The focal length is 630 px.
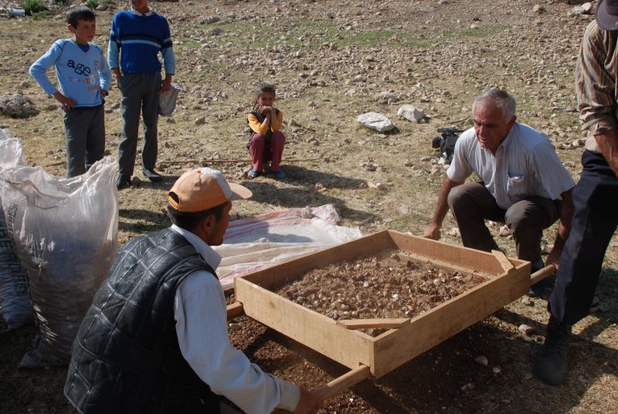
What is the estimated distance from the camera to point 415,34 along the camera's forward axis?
13.1m

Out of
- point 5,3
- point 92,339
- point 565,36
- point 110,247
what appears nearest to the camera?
point 92,339

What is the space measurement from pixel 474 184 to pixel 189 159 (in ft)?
12.4

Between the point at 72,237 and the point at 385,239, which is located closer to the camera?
the point at 72,237

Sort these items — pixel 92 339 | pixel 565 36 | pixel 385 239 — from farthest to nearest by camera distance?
pixel 565 36, pixel 385 239, pixel 92 339

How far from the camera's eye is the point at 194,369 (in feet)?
6.95

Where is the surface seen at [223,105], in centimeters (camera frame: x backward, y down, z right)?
(-934, -149, -126)

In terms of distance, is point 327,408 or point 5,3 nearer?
point 327,408

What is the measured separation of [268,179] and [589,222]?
12.8 ft

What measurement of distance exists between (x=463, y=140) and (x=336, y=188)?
2225 mm

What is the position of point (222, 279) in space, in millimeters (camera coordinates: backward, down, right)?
(-4531, 516, -620)

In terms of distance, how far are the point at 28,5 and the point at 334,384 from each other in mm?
16134

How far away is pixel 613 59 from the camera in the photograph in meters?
3.01

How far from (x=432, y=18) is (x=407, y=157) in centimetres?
831

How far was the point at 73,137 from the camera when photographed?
5.51 metres

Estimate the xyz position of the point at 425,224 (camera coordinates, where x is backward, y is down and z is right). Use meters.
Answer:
(-5.44, 0.15, 1.00)

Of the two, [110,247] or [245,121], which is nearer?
[110,247]

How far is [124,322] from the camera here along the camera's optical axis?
2.16 meters

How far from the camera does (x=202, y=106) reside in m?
9.27

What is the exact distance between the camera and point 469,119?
8.15m

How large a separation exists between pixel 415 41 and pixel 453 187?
8734mm

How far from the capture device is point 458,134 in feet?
23.0

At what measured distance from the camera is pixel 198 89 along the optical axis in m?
10.2
